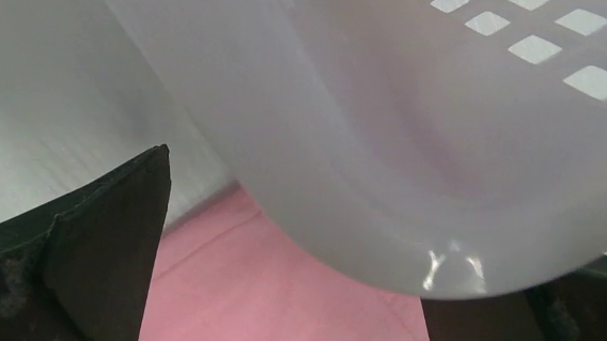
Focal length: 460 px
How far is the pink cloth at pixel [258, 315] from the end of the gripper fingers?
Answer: The gap is 7.8 cm.
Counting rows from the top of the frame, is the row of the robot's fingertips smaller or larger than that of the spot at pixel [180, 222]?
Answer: The row number is smaller for the robot's fingertips.
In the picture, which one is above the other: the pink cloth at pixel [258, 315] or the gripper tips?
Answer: In the picture, the gripper tips are above the pink cloth at pixel [258, 315].
